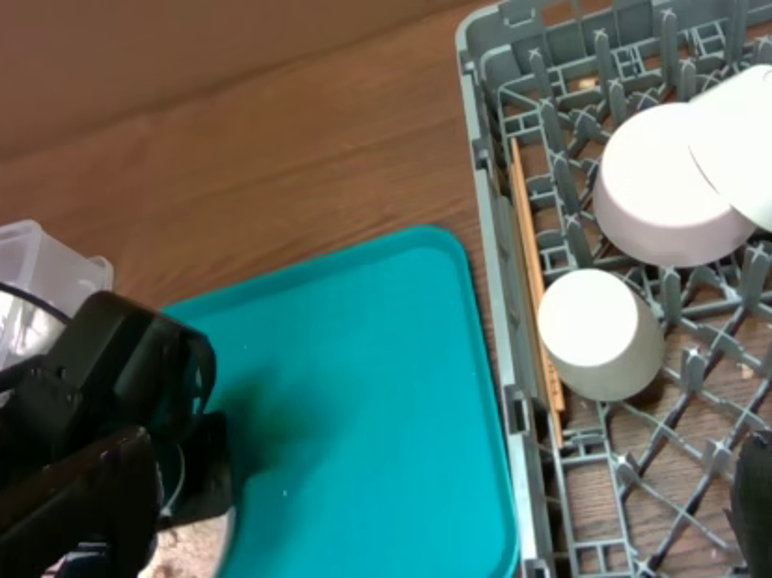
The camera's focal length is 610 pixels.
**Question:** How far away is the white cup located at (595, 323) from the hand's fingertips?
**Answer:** 25.8 cm

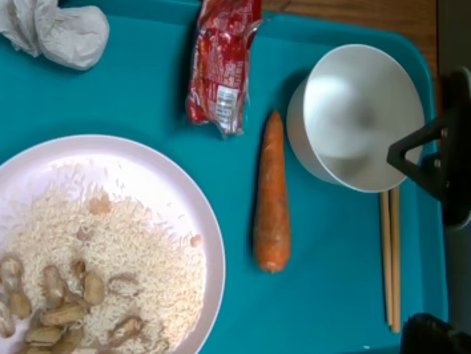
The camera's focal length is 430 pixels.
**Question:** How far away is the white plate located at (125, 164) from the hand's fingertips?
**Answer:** 22.5 cm

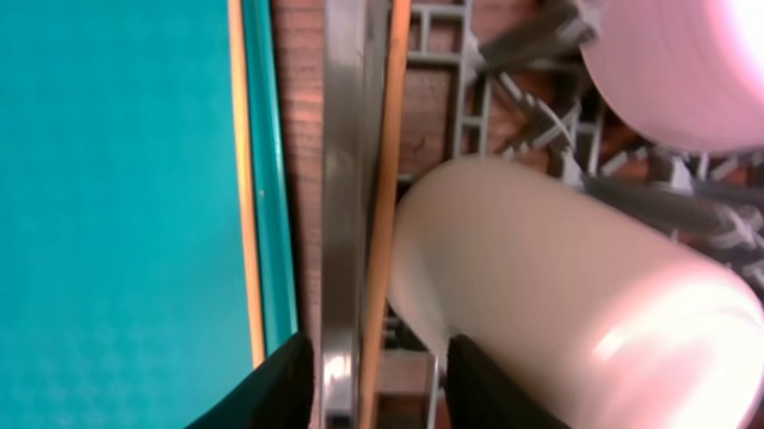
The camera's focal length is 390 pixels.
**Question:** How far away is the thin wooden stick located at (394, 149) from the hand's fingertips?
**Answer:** 8.7 cm

